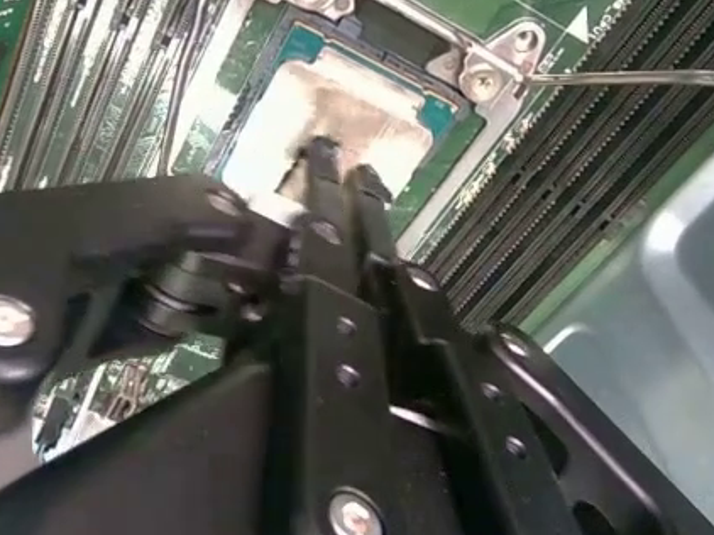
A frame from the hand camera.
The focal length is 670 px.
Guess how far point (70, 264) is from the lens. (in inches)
3.1
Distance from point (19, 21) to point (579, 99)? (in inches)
5.2
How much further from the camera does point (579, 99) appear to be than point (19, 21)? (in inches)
1.1
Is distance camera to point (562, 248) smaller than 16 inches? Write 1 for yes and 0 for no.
1
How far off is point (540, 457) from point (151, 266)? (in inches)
2.3
